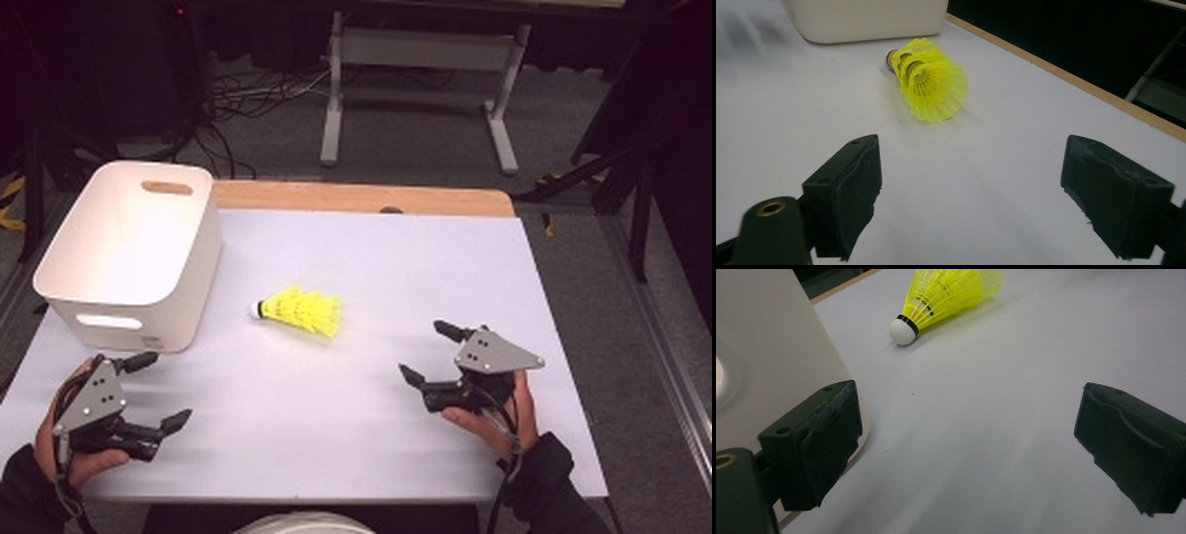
Could you check if the shuttlecock at <930, 78> is closer to the camera than 20 in? True or false?
=> true
What margin of depth does point <921, 82> have over point <920, 153>? (Unit: inches)
=> roughly 1.4 in
Next, the distance between the shuttlecock at <930, 78> and point <921, 82>. (Unit: inches)
=> roughly 0.4 in
What's the straight distance from point <1090, 201> over to point <1090, 154>? (Unit: inches)
=> roughly 0.6 in
